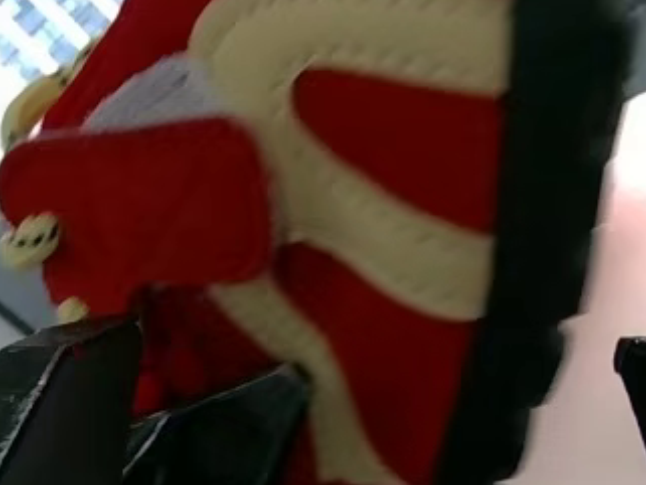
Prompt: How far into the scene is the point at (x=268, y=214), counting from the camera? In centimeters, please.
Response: 10.4

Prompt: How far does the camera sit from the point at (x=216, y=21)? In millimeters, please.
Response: 103

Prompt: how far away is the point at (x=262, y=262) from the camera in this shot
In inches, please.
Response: 4.2

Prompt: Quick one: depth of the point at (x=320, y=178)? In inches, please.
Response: 4.0

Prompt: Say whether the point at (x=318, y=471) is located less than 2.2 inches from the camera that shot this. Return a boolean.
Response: False

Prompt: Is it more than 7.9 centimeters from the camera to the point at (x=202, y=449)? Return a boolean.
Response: True

